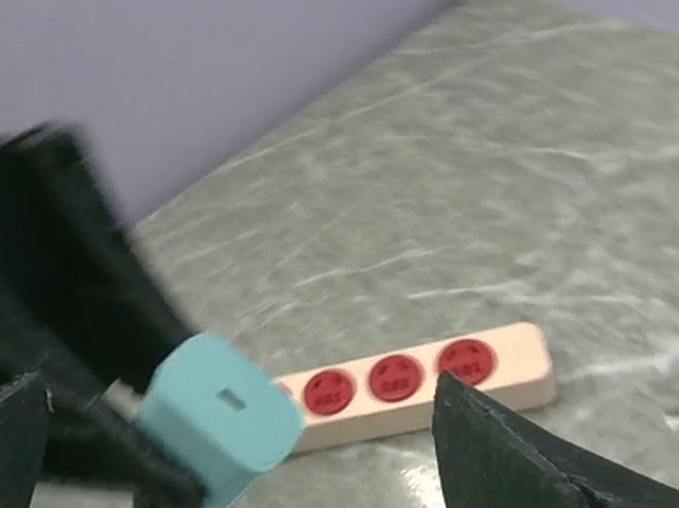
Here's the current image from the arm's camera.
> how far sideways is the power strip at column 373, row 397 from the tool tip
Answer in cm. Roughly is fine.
About 8 centimetres right.
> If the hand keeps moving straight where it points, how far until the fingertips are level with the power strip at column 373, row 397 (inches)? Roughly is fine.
Approximately 6 inches.
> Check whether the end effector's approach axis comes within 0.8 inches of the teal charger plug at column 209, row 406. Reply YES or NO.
NO
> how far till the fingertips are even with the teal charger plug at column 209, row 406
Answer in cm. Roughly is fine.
2 centimetres more.
